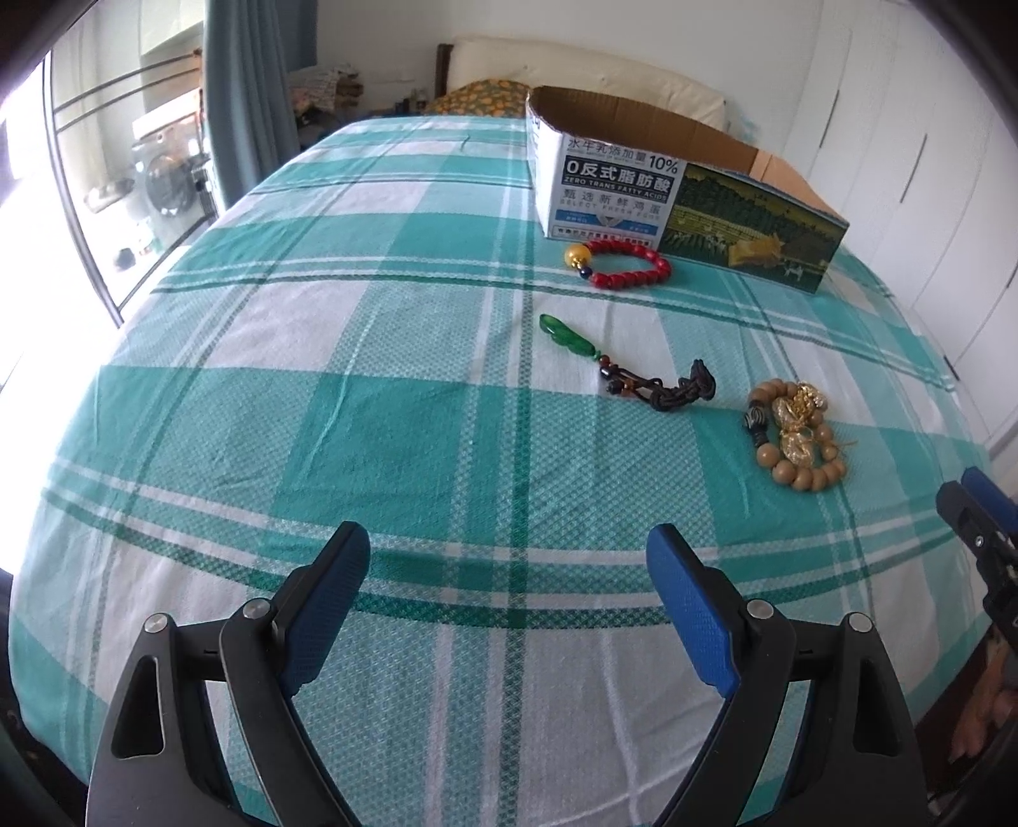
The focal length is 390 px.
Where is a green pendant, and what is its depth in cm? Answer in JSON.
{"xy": [560, 334], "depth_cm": 18.5}
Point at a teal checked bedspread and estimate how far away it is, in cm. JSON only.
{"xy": [344, 354], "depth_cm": 17.2}
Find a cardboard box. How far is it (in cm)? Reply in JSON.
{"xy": [616, 168], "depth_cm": 20.9}
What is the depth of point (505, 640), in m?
0.11
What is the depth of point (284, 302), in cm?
19.4
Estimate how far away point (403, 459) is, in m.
0.14
